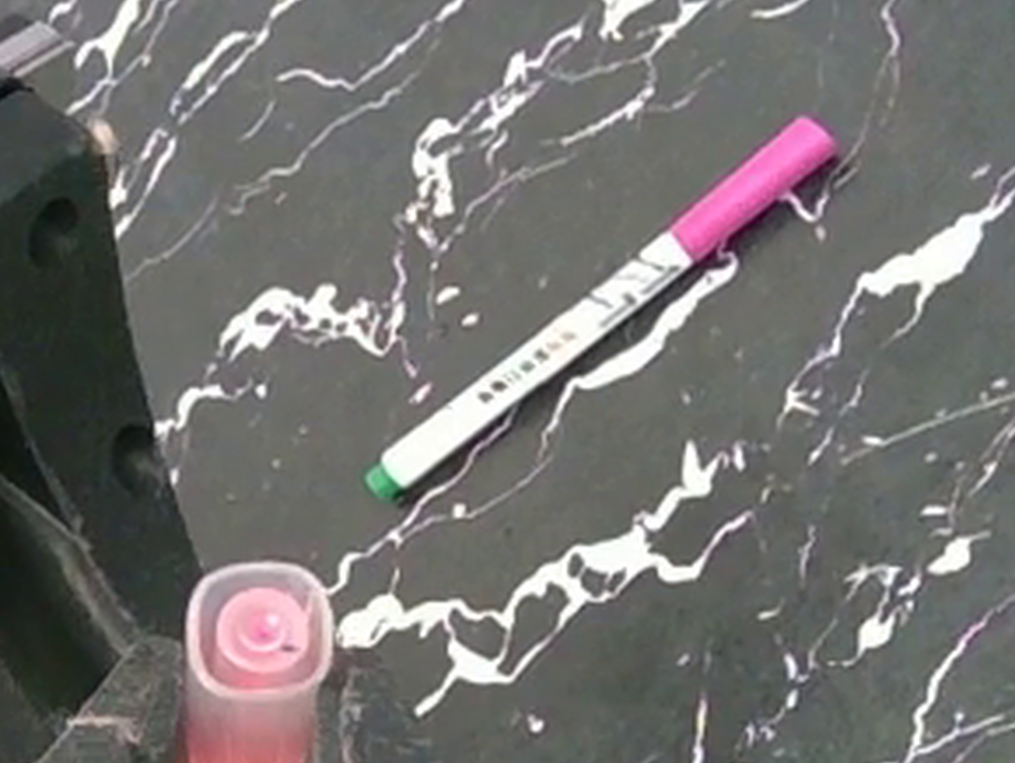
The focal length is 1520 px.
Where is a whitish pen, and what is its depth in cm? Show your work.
Position in the image: (561, 337)
Edge pixels: (376, 491), (827, 130)
Size in the image = √((827 - 376)² + (491 - 130)²) = 578 px
Real size ≈ 14.1 cm
Distance from the camera = focal length × real size / size in the image = 1520 × 14.1 / 578 = 37.1 cm
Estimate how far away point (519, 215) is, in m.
0.41
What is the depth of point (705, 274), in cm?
36.9
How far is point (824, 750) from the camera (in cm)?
31.9
